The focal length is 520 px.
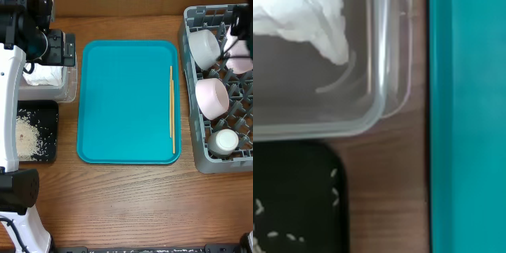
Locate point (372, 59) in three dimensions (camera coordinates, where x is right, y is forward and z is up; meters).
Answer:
(-0.004, 0.357, 0.047)

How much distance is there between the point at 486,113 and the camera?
362 millimetres

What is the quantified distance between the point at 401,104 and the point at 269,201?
0.115m

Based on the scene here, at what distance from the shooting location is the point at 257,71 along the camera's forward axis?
1.190ft

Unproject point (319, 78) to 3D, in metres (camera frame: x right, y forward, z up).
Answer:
(-0.042, 0.361, 0.034)

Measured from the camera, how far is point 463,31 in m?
0.356

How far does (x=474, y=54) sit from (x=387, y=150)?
0.091 m

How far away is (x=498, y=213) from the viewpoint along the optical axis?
0.368 m

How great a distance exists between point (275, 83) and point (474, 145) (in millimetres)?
146

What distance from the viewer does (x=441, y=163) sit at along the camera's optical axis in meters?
0.361

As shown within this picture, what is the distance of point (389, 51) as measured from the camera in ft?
1.172

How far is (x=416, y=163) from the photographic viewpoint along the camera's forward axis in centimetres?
36.7

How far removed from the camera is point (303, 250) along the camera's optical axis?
1.226ft

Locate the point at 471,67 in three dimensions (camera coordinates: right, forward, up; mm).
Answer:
(65, 359, 41)

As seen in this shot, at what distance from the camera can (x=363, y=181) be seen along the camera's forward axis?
371 mm
